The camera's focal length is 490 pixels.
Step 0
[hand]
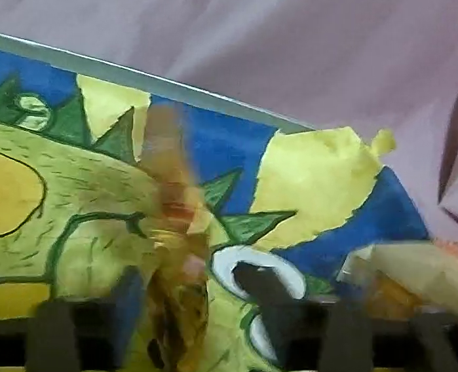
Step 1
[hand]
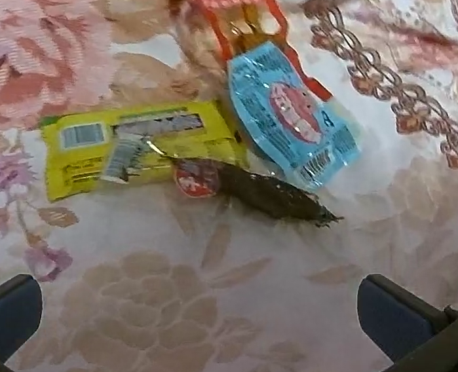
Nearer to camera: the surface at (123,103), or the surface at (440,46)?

the surface at (123,103)

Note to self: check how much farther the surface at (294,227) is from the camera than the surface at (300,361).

5.3 centimeters

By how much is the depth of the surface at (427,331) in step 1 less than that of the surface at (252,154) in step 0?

25.8 centimeters

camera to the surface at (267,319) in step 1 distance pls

21.2 centimeters

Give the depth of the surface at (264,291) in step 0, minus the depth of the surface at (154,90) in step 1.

-6.1 centimeters

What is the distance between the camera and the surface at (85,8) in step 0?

34.1 centimeters

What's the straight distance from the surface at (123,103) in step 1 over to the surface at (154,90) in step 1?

2.4 centimeters

